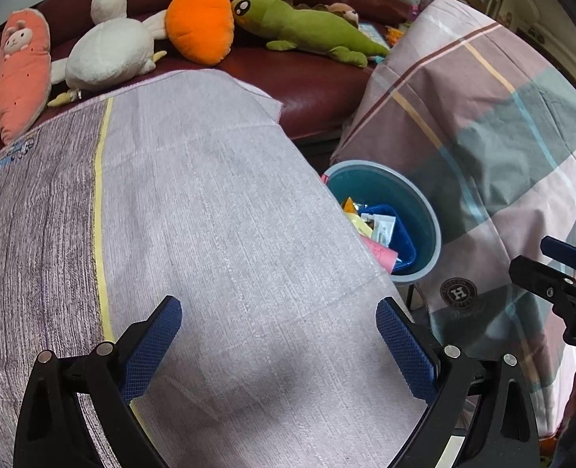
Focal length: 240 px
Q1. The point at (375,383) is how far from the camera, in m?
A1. approximately 0.175 metres

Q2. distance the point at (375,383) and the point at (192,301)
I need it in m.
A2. approximately 0.176 metres

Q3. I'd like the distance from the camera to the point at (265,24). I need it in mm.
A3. approximately 572 millimetres

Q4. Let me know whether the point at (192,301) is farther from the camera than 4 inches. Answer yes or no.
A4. yes

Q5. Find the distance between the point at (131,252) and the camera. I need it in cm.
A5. approximately 19.8 centimetres

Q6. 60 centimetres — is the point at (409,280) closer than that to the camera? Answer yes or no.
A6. yes

